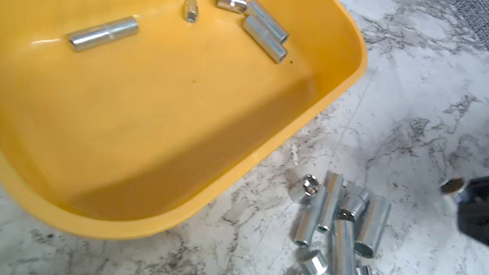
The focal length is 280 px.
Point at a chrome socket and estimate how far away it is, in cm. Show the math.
Pixel: (372, 223)
Opposite edges: (360, 255), (380, 196)
Size in the image = sqrt((380 - 360)^2 + (255 - 196)^2) = 62 px
True size ≈ 4.9 cm
Depth = focal length * true size / size in the image = 280 * 4.9 / 62 = 22.1 cm
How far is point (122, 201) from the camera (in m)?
0.161
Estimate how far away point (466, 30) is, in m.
0.497
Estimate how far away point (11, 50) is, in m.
0.165
